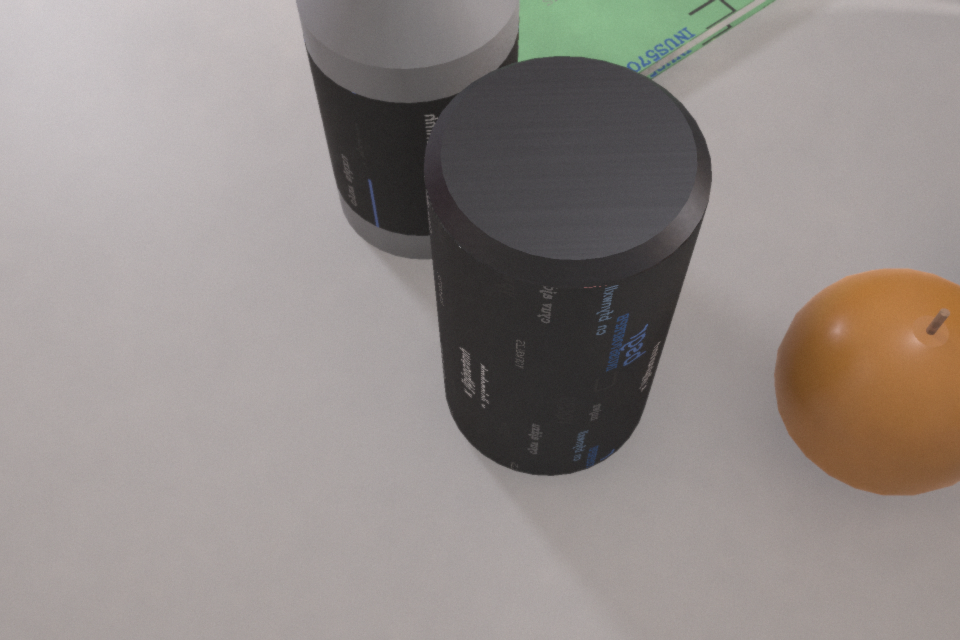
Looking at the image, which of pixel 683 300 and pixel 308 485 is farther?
pixel 683 300

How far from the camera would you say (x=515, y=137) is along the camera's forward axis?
234 millimetres

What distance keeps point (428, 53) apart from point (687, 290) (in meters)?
0.131

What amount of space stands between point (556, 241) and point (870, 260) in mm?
185

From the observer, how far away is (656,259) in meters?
0.222

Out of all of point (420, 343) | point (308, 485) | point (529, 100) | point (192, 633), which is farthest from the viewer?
point (420, 343)

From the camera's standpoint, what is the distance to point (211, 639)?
0.300m

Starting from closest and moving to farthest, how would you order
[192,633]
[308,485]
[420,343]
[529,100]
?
[529,100]
[192,633]
[308,485]
[420,343]

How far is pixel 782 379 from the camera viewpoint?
0.301 metres

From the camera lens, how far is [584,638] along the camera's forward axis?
0.299 meters

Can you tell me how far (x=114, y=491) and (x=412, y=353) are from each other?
104mm

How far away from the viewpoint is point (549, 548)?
31.2 centimetres

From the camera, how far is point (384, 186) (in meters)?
0.329

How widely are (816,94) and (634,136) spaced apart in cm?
19.5

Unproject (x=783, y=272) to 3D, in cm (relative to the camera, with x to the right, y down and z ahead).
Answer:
(10.6, -1.7, 35.9)

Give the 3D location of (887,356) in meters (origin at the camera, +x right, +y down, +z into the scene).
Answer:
(0.109, 0.010, 0.276)

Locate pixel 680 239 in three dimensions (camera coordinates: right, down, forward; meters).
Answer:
(0.044, -0.018, 0.224)

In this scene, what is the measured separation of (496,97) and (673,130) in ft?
0.137

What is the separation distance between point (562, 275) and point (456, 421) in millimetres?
116

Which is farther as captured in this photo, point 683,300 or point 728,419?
point 683,300

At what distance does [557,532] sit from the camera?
314 mm

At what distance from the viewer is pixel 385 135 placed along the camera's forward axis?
1.002ft
